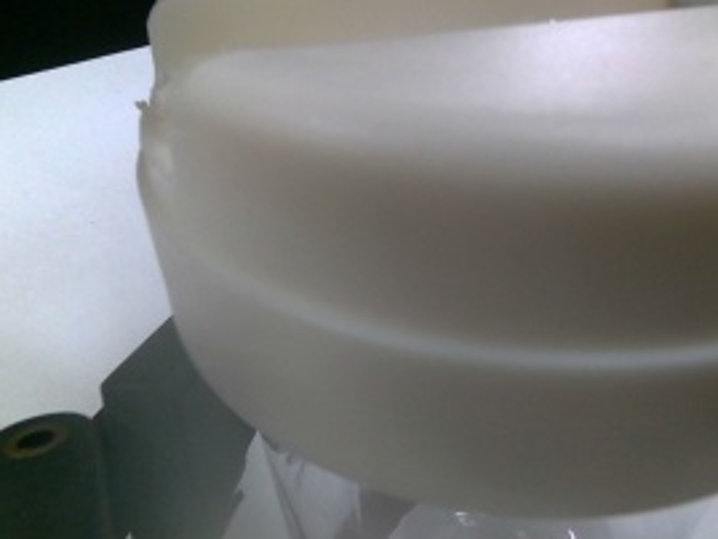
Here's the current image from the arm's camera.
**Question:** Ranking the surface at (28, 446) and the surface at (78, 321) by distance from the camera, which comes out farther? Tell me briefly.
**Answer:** The surface at (78, 321) is more distant.

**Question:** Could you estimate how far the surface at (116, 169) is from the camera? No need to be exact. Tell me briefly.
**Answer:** Estimated at 0.28 meters.

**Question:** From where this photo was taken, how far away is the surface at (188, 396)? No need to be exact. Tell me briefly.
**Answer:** Its depth is about 0.07 meters.

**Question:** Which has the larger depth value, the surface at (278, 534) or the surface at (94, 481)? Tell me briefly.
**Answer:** The farther one is the surface at (278, 534).

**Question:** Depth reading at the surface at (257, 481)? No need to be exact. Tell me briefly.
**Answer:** 0.13 meters.

